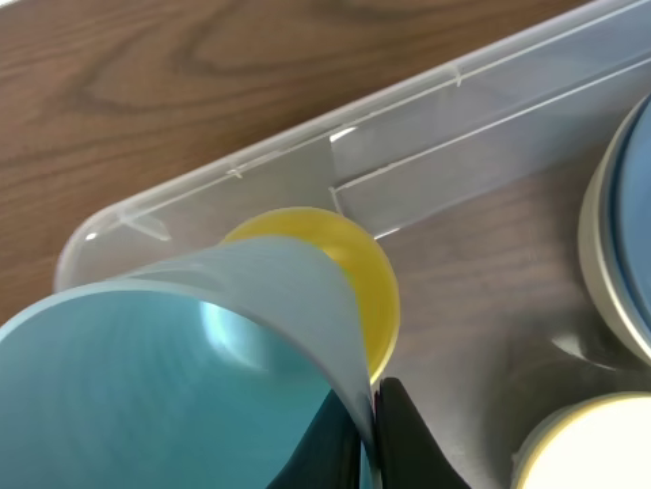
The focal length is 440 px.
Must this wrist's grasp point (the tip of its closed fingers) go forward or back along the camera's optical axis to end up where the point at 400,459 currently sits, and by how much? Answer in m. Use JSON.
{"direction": "back", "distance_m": 0.035}

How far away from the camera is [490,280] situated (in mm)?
257

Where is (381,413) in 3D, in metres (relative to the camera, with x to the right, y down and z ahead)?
(0.010, 0.029, 0.075)

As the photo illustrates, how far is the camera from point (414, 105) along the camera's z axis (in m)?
0.146

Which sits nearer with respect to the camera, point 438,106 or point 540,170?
point 438,106

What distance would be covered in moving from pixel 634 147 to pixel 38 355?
20.8 centimetres

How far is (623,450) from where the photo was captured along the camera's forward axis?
17.3cm

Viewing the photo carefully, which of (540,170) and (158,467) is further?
(540,170)

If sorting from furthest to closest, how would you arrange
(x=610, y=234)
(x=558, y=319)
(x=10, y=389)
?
(x=558, y=319)
(x=610, y=234)
(x=10, y=389)

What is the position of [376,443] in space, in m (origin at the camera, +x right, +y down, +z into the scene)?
(0.009, 0.034, 0.074)

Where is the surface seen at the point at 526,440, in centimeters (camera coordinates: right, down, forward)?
(11.3, 11.0, 23.8)

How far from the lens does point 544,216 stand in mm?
257

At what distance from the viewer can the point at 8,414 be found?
3.91 inches

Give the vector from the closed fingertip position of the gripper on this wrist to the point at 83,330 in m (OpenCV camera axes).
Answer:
(-0.067, -0.012, 0.021)

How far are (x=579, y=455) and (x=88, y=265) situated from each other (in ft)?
0.680

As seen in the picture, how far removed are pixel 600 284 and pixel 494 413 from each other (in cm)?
9.9

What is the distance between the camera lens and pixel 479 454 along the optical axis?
0.795ft

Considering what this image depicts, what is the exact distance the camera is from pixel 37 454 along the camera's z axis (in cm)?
10.4

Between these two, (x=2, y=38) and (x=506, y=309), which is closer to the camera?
(x=506, y=309)

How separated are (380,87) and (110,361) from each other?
23.7cm

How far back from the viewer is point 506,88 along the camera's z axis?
155 mm

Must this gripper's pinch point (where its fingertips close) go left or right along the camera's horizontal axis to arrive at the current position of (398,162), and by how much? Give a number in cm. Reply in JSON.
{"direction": "right", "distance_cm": 2.4}

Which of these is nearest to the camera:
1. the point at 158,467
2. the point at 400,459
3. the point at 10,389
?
the point at 400,459

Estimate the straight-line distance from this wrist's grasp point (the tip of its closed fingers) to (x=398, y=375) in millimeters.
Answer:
172

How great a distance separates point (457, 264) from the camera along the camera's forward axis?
10.33 inches

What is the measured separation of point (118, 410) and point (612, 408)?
0.186 m
